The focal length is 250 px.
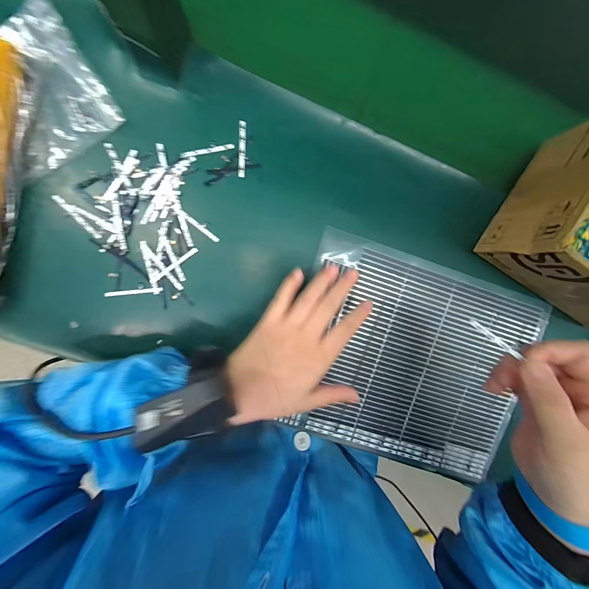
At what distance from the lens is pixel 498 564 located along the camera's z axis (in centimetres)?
21.2

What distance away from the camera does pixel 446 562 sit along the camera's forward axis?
0.271 metres

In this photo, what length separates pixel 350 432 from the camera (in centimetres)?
31.6

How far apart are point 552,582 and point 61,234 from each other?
1.715 ft

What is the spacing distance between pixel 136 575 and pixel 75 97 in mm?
404

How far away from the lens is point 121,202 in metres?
0.272

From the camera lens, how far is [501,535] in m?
0.212

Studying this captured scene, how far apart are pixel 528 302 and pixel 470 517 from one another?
0.255 meters

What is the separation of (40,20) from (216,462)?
456 millimetres

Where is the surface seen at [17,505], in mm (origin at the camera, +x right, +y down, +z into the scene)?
(-174, 132, 159)

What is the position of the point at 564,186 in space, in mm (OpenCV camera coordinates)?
(254, -102, 239)

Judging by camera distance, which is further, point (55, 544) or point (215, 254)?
point (215, 254)

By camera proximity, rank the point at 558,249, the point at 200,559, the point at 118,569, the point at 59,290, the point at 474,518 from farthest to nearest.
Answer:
the point at 59,290 → the point at 474,518 → the point at 558,249 → the point at 200,559 → the point at 118,569

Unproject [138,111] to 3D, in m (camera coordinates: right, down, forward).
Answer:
(-0.162, -0.190, 0.264)

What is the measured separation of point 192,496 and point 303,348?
149 millimetres

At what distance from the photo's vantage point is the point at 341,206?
0.987 feet

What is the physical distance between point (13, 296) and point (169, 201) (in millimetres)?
193

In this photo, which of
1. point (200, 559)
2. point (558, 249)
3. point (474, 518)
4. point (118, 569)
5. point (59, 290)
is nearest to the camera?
point (118, 569)

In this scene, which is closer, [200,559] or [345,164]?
[200,559]

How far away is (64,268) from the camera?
10.81 inches

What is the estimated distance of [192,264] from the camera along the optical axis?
285mm

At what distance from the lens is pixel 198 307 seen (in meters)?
0.291

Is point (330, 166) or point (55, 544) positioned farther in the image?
point (330, 166)
